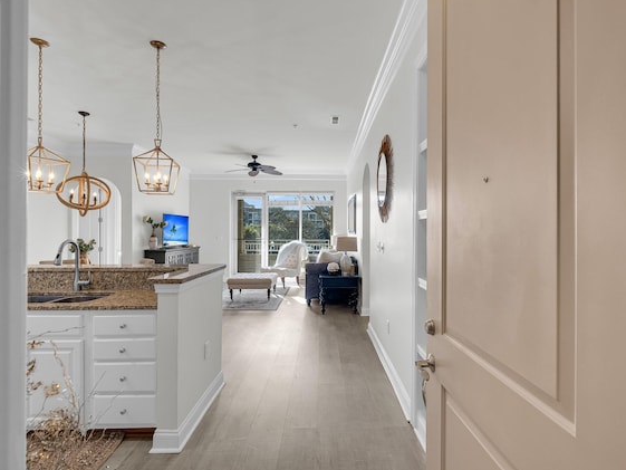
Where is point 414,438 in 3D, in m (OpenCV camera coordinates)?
(0.60, 1.19, 2.11)

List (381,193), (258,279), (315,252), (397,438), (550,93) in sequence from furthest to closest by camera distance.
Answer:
1. (315,252)
2. (258,279)
3. (381,193)
4. (397,438)
5. (550,93)

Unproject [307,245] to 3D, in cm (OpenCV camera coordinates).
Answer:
(-12, 24, 870)

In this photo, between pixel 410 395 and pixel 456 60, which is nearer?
pixel 456 60

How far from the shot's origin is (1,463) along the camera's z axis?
63cm

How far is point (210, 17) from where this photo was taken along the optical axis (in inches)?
95.6

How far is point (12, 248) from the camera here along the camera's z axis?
0.65 m

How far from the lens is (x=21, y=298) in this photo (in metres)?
0.67

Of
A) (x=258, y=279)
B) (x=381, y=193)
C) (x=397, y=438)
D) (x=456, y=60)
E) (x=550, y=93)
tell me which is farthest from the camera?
(x=258, y=279)

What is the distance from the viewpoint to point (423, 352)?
7.13 ft

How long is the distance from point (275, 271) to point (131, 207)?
9.31 feet

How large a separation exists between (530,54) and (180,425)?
7.60ft

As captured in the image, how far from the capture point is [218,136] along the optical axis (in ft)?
18.2

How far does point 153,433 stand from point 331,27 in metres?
2.83

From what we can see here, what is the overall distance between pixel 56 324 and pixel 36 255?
14.9 feet

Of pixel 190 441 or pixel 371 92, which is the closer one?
pixel 190 441

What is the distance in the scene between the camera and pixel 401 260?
8.95 feet

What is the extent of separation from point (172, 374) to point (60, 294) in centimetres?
110

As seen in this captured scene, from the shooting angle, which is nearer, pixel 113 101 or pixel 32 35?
pixel 32 35

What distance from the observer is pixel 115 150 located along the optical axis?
20.4 feet

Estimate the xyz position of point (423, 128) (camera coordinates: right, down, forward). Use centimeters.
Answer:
(69, -66, 224)

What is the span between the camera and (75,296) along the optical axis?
2.50m

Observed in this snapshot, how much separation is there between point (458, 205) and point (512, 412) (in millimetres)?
479
